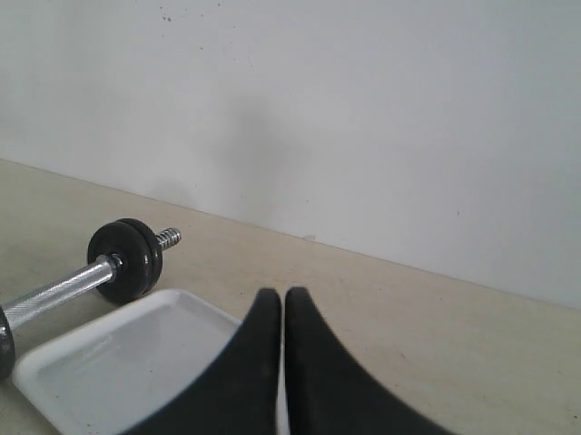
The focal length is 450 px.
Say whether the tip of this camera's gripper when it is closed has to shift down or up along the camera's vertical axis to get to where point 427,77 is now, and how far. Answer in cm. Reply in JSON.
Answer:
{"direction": "up", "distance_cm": 19.3}

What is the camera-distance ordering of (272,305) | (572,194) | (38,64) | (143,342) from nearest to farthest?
(272,305), (143,342), (572,194), (38,64)

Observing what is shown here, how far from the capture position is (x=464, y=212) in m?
0.63

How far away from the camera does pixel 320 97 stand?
26.09 inches

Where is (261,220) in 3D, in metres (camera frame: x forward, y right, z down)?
(0.767, -0.047, 0.038)

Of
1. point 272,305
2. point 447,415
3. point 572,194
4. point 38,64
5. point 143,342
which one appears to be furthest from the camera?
point 38,64

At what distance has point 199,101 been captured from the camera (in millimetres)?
744

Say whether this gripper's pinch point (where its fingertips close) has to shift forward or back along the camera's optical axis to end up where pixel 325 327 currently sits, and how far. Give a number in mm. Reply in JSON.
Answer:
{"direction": "back", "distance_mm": 27}

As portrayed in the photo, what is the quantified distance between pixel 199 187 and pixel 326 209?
0.24 m

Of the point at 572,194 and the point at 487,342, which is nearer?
the point at 487,342

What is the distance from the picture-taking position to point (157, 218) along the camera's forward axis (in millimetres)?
764

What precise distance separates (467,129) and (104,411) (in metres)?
0.52

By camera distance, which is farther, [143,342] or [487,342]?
[487,342]

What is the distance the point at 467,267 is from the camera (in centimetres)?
65.6

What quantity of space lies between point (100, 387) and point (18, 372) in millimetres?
72

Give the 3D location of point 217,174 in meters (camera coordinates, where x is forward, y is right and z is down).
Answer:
(0.773, -0.124, -0.042)

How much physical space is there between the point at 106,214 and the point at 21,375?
15.53 inches

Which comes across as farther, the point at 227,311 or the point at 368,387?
the point at 227,311

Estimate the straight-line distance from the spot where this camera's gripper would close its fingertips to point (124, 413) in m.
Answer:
0.32

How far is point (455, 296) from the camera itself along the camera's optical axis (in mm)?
619

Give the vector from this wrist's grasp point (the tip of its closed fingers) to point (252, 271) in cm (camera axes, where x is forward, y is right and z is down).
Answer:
(50.3, -5.0, 7.0)

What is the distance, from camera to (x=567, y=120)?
554 millimetres

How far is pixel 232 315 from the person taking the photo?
0.52 m

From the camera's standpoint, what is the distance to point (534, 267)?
62.0 centimetres

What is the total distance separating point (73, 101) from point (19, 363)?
58.0 centimetres

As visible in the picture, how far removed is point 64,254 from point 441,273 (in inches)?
21.20

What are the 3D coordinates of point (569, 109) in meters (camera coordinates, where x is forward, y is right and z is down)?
(0.550, 0.341, -0.109)
